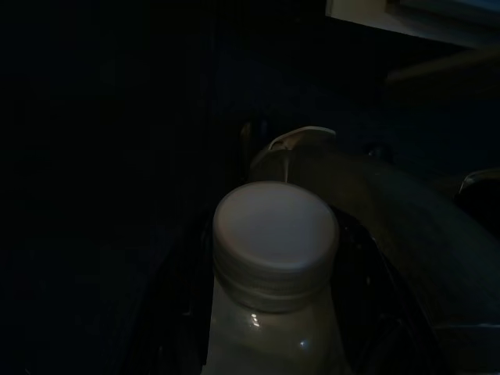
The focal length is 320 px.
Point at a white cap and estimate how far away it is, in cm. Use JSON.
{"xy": [275, 235], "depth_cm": 8.4}
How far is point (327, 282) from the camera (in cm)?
8.7
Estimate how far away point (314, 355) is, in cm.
8.9
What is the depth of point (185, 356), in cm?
6.9
